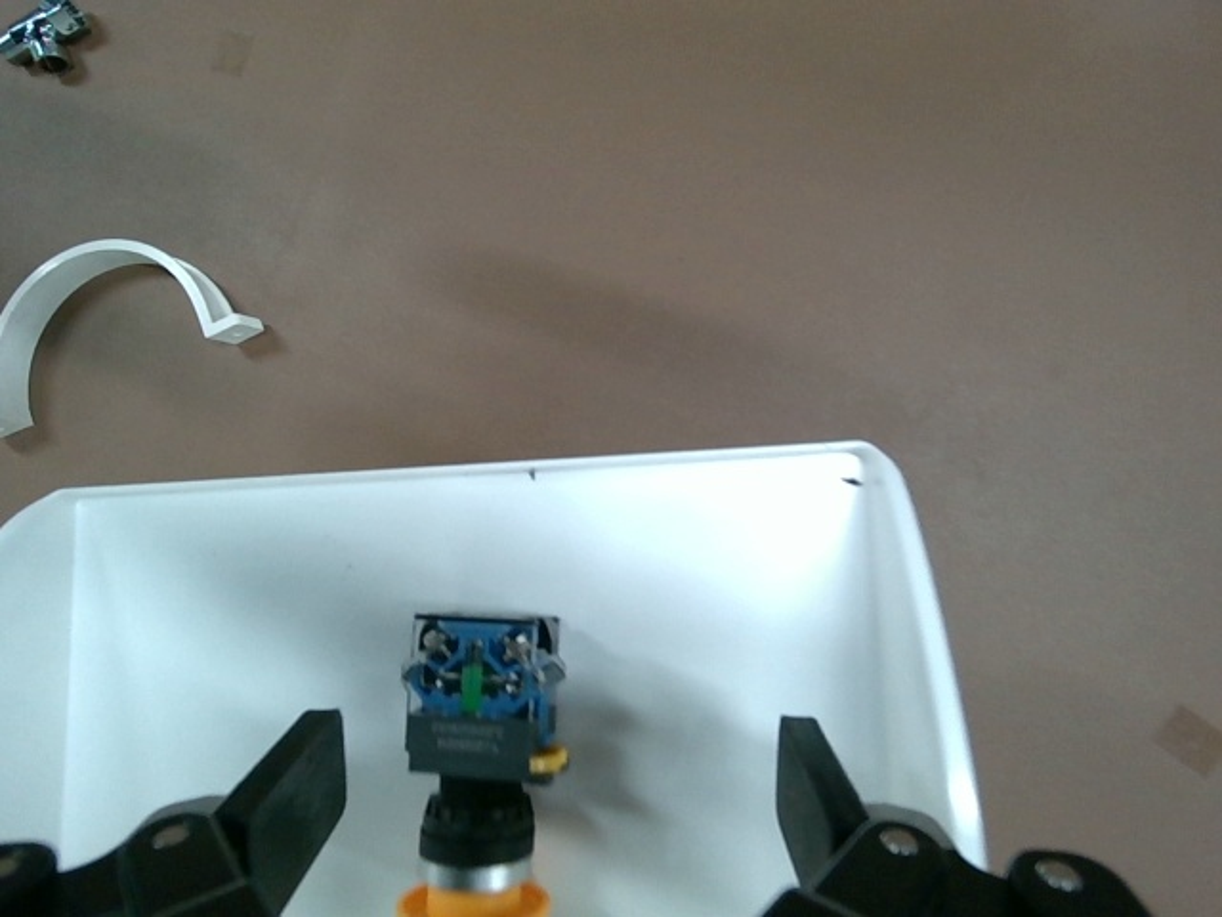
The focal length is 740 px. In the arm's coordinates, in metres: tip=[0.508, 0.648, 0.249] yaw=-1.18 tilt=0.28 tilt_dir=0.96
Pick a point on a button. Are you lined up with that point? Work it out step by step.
Button: pixel (476, 705)
Going straight down, the gripper lands at: (602, 690)
Error right in the picture ~ -0.028 m
Error up in the picture ~ 0.001 m
Picture right, in the arm's axes = (cos(yaw), sin(yaw)) = (cos(-1.18), sin(-1.18)) = (0.381, -0.925)
Picture up, in the arm's axes = (-sin(yaw), cos(yaw)) = (0.925, 0.381)
Move = error right * picture right + error up * picture up = -0.028 * (0.381, -0.925) + 0.001 * (0.925, 0.381) = (-0.010, 0.026) m
Goal = tip + move = (0.508, 0.648) + (-0.010, 0.026) = (0.498, 0.674) m
Length of the move = sqrt((-0.010)**2 + 0.026**2) = 0.028 m
Lined up (within 0.02 m)? 0.028 >= 0.02, so no
